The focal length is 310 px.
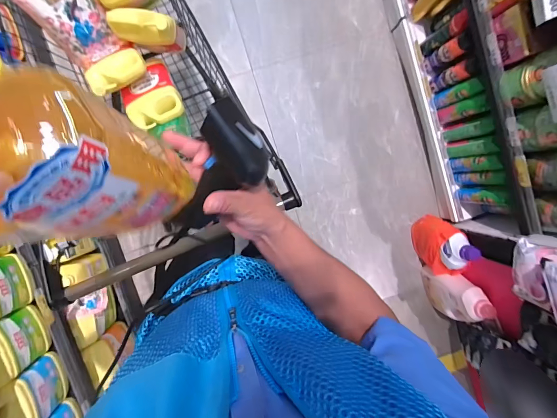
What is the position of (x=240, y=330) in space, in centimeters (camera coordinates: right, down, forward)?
(-4.2, 13.7, 35.3)

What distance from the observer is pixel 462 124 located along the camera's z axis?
3.768ft

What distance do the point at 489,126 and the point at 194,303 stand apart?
3.546 feet

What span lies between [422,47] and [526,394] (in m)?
1.30

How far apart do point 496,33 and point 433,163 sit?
0.55m

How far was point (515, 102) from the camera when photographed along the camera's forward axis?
91.0 centimetres

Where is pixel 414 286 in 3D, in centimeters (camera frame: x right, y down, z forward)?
(62.1, 35.6, 143.3)

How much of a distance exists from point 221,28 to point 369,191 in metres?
0.93

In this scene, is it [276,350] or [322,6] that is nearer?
[276,350]

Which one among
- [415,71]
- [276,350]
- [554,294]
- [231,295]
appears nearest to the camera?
[276,350]

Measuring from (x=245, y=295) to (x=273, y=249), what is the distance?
3.00 inches

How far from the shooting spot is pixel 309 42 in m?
1.28

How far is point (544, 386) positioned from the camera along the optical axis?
3.254ft

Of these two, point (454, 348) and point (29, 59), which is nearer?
point (29, 59)

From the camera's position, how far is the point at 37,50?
3.663 ft

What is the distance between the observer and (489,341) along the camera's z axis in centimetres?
115.3

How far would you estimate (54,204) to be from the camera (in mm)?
155

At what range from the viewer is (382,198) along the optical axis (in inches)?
55.94

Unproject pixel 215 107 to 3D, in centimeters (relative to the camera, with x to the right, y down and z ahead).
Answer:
(-5.8, -9.3, 28.8)

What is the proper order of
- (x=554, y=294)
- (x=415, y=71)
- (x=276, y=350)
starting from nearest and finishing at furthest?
(x=276, y=350)
(x=554, y=294)
(x=415, y=71)

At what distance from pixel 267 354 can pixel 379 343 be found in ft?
0.47

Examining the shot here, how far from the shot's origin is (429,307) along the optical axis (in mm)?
1432
